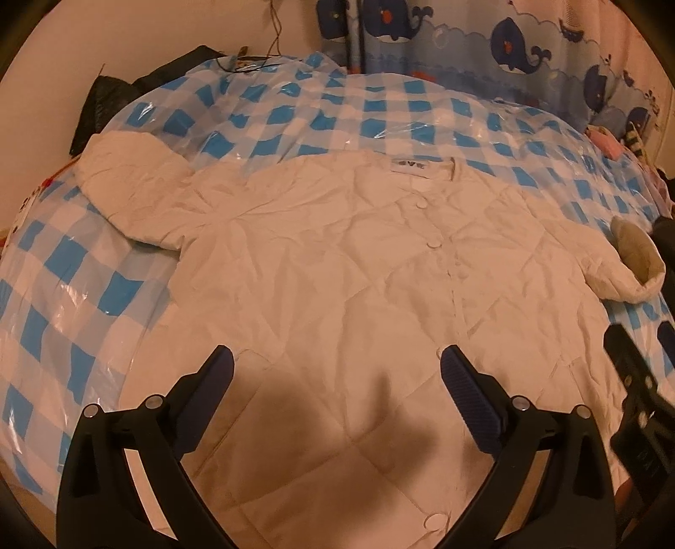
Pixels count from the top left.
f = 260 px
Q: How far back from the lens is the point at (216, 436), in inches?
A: Around 5.9 in.
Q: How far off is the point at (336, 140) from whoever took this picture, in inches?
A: Around 18.6 in.
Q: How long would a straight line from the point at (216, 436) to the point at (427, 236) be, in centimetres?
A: Around 28.6 cm.
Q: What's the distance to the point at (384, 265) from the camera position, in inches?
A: Around 9.9 in.
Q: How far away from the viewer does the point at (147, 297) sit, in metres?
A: Around 0.238 m.
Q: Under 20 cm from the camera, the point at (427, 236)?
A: No.
